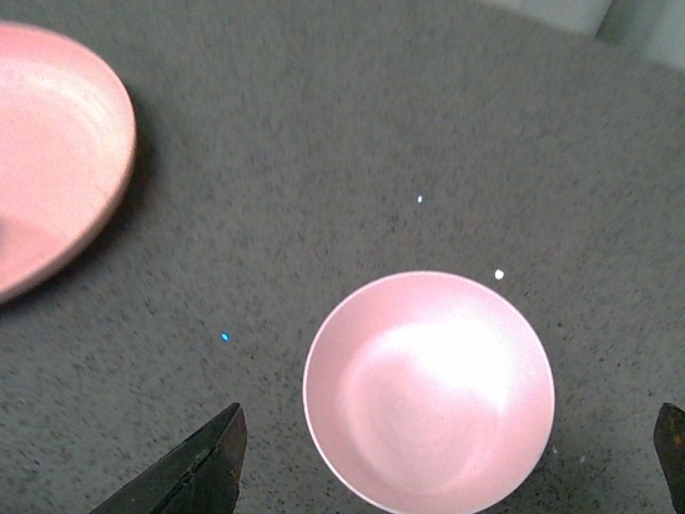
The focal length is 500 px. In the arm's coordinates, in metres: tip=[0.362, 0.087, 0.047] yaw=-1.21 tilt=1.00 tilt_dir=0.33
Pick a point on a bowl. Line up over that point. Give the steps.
Bowl: pixel (428, 387)
Spot straight below the gripper: (396, 495)
Error right in the picture ≈ 0.018 m
Error up in the picture ≈ 0.060 m
Picture right, in the arm's axes = (cos(yaw), sin(yaw)) = (cos(-1.21), sin(-1.21)) = (0.353, -0.936)
Picture up, in the arm's axes = (-sin(yaw), cos(yaw)) = (0.936, 0.353)
Move = error right × picture right + error up × picture up = 0.018 × (0.353, -0.936) + 0.060 × (0.936, 0.353) = (0.063, 0.004) m
New position = tip + move = (0.362, 0.087) + (0.063, 0.004) = (0.425, 0.091) m
Length of the move = √(0.063² + 0.004²) = 0.063 m
Lined up already (within 0.02 m)? 0.063 ≥ 0.02, so no
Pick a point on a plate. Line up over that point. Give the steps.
Plate: pixel (68, 124)
Spot straight below the gripper: (396, 495)
Error right in the picture ≈ -0.230 m
Error up in the picture ≈ 0.235 m
Picture right, in the arm's axes = (cos(yaw), sin(yaw)) = (cos(-1.21), sin(-1.21)) = (0.353, -0.936)
Picture up, in the arm's axes = (-sin(yaw), cos(yaw)) = (0.936, 0.353)
Move = error right × picture right + error up × picture up = -0.230 × (0.353, -0.936) + 0.235 × (0.936, 0.353) = (0.139, 0.298) m
New position = tip + move = (0.362, 0.087) + (0.139, 0.298) = (0.501, 0.385) m
Length of the move = √(0.139² + 0.298²) = 0.329 m
Lined up already (within 0.02 m)? 0.329 ≥ 0.02, so no
